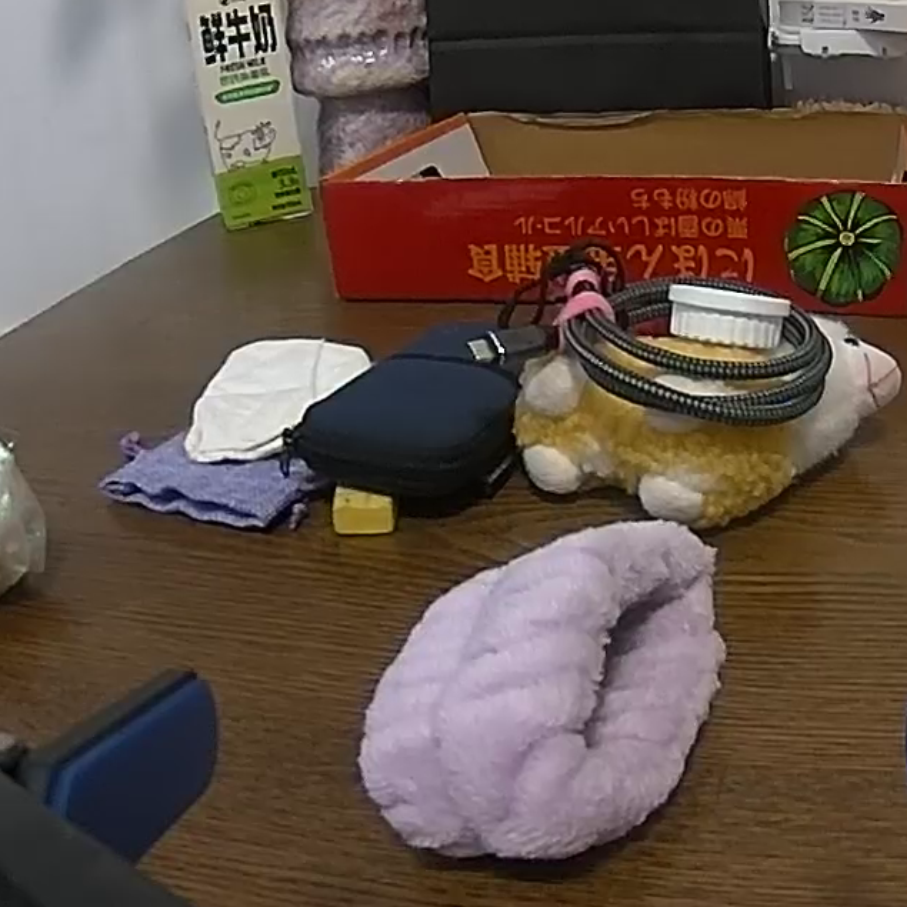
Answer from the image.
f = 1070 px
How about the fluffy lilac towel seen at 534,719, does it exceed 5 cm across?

yes

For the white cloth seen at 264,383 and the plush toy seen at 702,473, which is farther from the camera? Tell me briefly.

The white cloth, it's more distant.

